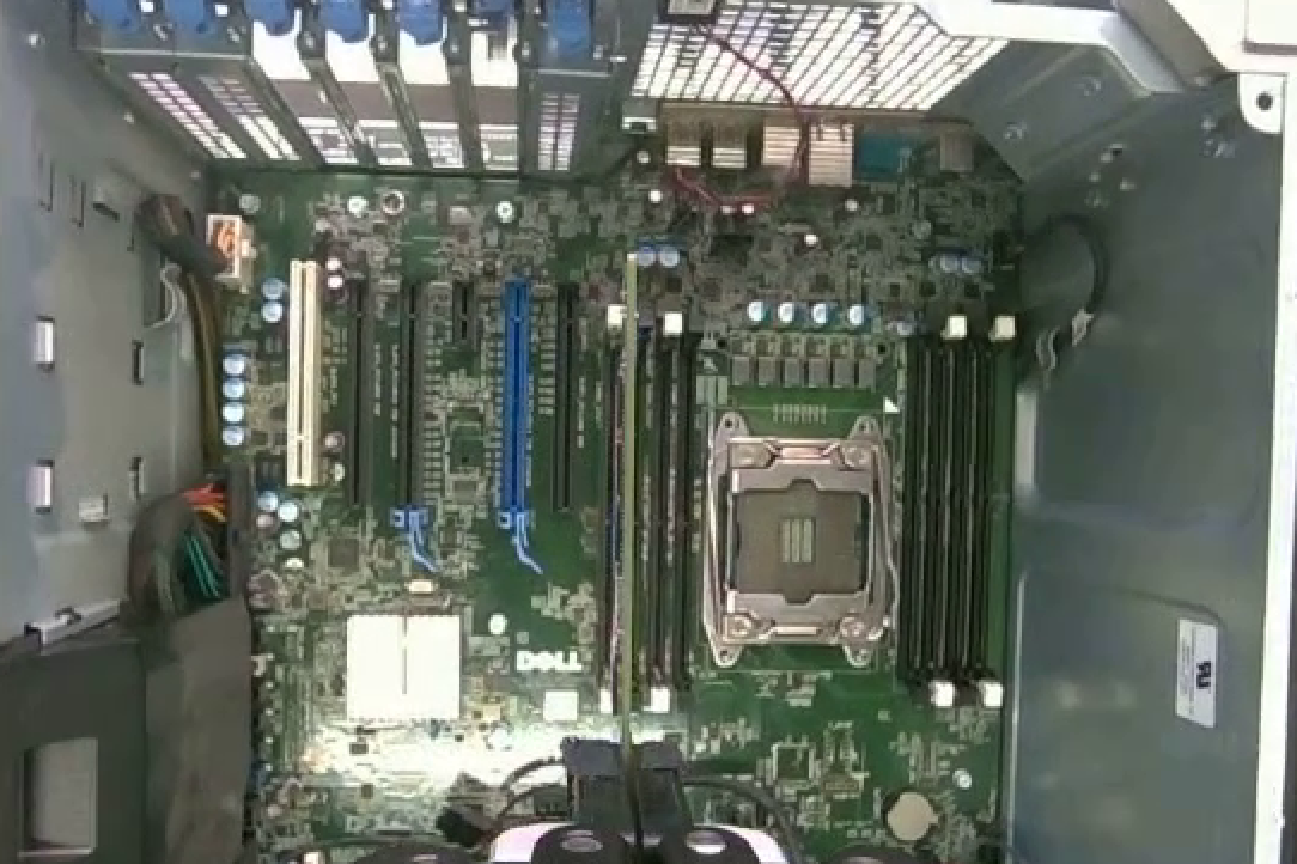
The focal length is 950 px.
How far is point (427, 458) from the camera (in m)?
0.38
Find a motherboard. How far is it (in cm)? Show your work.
Position in the image: (589, 441)
Edge pixels: (258, 508), (1007, 500)
Span in the image = √((1007 − 258)² + (508 − 500)²) = 749 px
Physical span ≈ 30.3 cm
Depth = focal length × physical span ÷ span in the image = 950 × 30.3 ÷ 749 = 38.4 cm
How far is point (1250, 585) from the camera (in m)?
0.26
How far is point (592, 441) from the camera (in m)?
0.38
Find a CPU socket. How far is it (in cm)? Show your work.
Position in the image: (795, 525)
Edge pixels: (800, 439), (800, 642)
Span in the image = 642 − 439 = 203 px
Physical span ≈ 8.2 cm
Depth = focal length × physical span ÷ span in the image = 950 × 8.2 ÷ 203 = 38.4 cm
